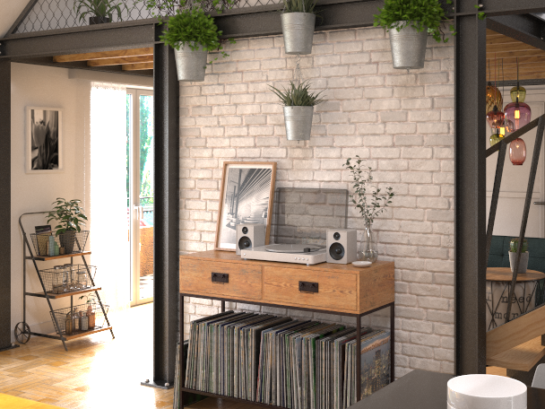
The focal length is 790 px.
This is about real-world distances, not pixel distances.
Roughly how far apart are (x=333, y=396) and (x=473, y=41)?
2095 mm

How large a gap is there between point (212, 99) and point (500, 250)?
3.64m

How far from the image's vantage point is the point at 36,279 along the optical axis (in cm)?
712

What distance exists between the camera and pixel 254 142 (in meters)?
5.18

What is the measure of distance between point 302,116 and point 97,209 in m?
3.49

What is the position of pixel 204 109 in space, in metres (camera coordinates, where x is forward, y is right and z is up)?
(5.40, -0.46, 0.64)

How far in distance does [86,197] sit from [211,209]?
2.46 metres

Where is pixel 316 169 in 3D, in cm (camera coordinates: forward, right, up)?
(492, 28, 21)

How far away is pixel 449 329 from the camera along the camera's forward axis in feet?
14.7

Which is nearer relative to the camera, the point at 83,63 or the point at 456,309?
the point at 456,309

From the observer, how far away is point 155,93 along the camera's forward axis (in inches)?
218

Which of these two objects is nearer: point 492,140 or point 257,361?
point 257,361

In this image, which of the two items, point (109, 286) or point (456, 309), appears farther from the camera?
point (109, 286)

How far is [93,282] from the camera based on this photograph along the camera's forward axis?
23.4ft

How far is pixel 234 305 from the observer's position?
211 inches

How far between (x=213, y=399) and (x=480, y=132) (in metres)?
2.46

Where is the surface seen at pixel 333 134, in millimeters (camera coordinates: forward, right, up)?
(4837, 376, 431)

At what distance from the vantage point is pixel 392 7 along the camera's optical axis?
4252 mm

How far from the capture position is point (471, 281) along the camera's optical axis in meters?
4.35

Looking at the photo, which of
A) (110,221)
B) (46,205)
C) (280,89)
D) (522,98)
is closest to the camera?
(280,89)

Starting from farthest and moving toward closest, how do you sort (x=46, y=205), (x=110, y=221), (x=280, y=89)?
1. (x=110, y=221)
2. (x=46, y=205)
3. (x=280, y=89)

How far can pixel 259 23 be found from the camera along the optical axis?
16.6ft

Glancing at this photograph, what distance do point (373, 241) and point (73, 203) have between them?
3345 mm
